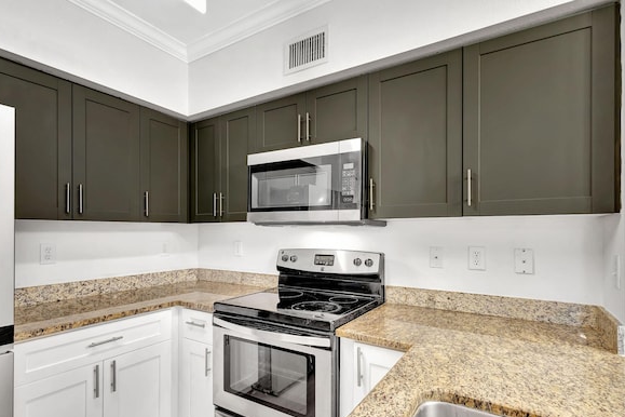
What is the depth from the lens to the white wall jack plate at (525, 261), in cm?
163.2
